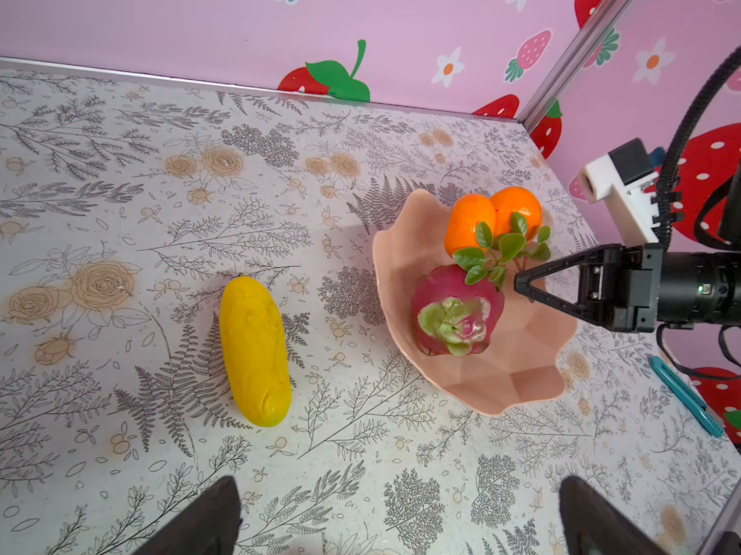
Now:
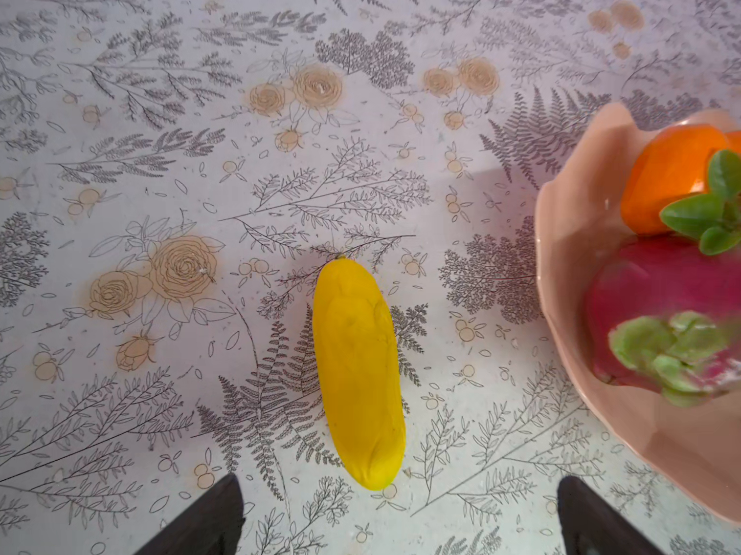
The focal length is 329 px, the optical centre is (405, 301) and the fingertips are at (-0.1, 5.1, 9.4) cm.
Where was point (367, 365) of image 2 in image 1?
[261, 341]
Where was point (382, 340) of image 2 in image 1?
[273, 325]
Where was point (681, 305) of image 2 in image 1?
[448, 294]
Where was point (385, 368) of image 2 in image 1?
[275, 342]
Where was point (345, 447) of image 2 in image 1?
[245, 398]
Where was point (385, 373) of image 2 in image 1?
[275, 346]
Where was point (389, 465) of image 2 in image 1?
[278, 407]
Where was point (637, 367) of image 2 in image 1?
[433, 334]
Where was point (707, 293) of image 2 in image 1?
[461, 288]
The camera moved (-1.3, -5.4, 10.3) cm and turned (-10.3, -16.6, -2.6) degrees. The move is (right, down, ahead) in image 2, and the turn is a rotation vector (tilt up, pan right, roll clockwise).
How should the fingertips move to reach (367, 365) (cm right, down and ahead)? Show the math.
Same point in image 1: (261, 341)
Lens distortion: small
With the camera's turn undone = (261, 341) rotated by (10.3, 16.6, 2.6) degrees = (365, 276)
Parallax in y = 276 - 365 = -89 px
Pixels from centre = 276 - 301 = -25 px
Depth = (focal length · move down - pixels from centre · move ahead) / parallax = (329 · (-5.4) - (-25) · 10.3) / (-89) = (-1776.6 - (-257.5)) / (-89) = -1519.1 / (-89) = 17.1 cm
Right of the camera ≈ -2.0 cm
Down from the camera ≈ 3.1 cm
Offset = (right, down, depth) - fingertips = (-2.0, 3.1, 17.1) - (-0.1, 5.1, 9.4) = (-1.9, -2.0, 7.7) cm
Between the fingers? no
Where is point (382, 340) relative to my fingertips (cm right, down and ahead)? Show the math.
Same point in image 1: (273, 325)
Lens distortion: small
With the camera's turn undone = (273, 325) rotated by (10.3, 16.6, 2.6) degrees = (375, 262)
Parallax in y = 262 - 340 = -78 px
Pixels from centre = 262 - 301 = -39 px
Depth = (focal length · move down - pixels from centre · move ahead) / parallax = (329 · (-5.4) - (-39) · 10.3) / (-78) = (-1776.6 - (-401.7)) / (-78) = -1374.9 / (-78) = 17.6 cm
Right of the camera = (x - centre x) · depth / focal length = (382 - 405) · 17.6 / 329 = -1.2 cm
Down from the camera = (y - centre y) · depth / focal length = (340 - 301) · 17.6 / 329 = 2.1 cm
Offset = (right, down, depth) - fingertips = (-1.2, 2.1, 17.6) - (-0.1, 5.1, 9.4) = (-1.1, -3.0, 8.2) cm
Between the fingers? no
